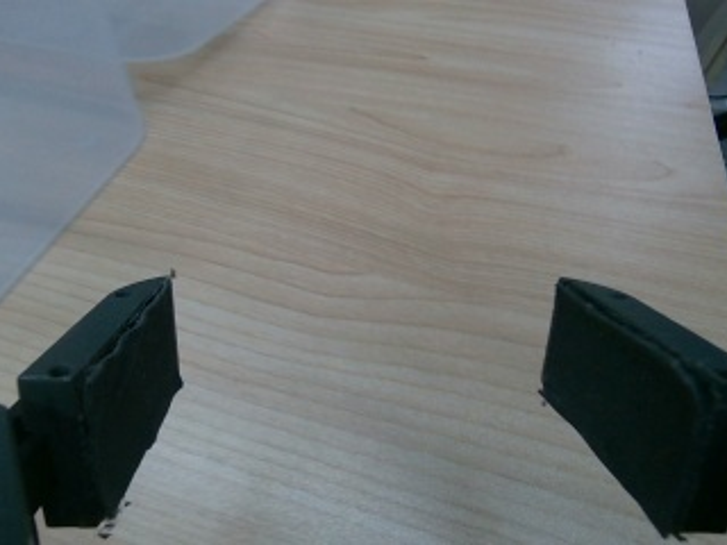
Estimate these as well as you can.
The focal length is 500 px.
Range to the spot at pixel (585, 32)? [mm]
289 millimetres

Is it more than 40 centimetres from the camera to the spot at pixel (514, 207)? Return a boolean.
false

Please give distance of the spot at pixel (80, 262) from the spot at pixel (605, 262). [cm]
19.0 centimetres

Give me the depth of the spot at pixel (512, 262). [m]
0.181 metres

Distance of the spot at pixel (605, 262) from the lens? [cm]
18.3 centimetres

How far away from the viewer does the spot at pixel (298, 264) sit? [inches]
7.0 inches

